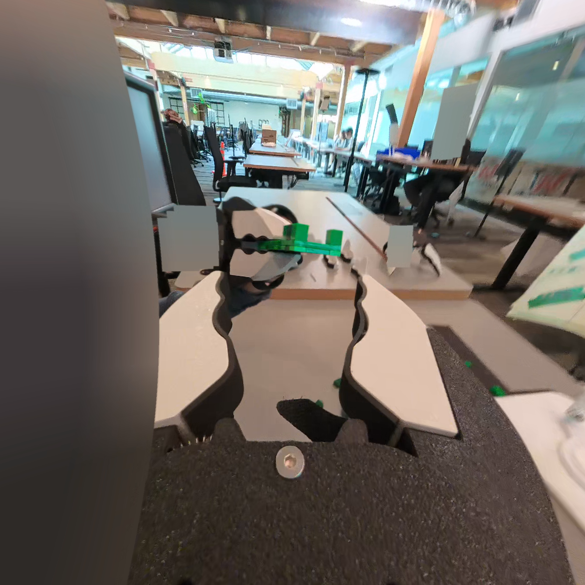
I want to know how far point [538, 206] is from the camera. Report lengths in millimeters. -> 1478 mm or so.
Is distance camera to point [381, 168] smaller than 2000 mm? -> No
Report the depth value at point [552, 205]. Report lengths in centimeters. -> The camera is 155.4 cm from point [552, 205].
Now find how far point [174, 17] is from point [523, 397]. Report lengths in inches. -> Around 292.6 in, point to point.
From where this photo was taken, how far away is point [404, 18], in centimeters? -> 385.3 cm.
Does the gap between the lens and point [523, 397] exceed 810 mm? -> No
